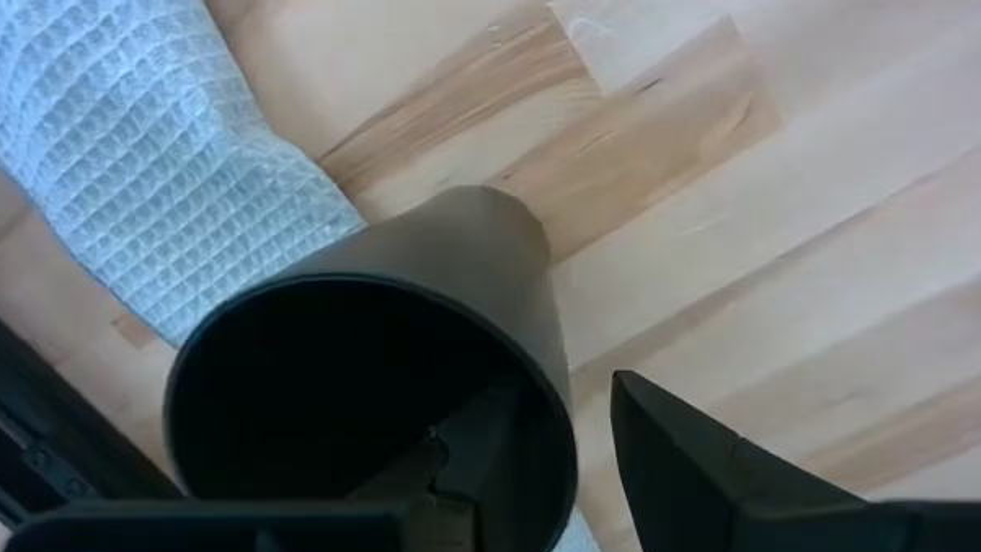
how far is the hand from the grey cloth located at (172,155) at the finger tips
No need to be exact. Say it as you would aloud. One hundred sixty-eight millimetres
